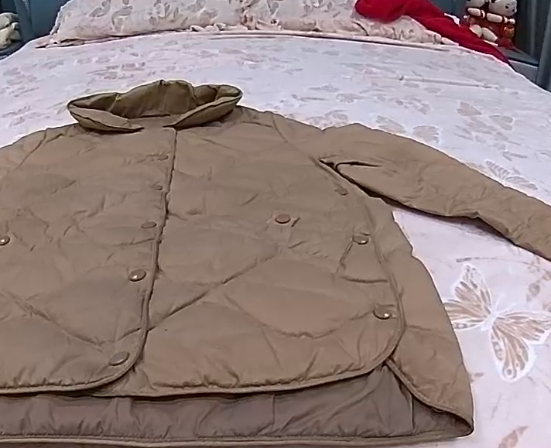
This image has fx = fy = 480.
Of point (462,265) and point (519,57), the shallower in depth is point (462,265).
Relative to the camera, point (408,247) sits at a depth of 42.8 cm.
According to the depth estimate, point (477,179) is 58.0 cm from the camera.
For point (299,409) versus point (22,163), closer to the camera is point (299,409).
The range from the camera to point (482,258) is 45.9 cm.
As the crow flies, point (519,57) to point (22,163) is 211.3 cm.
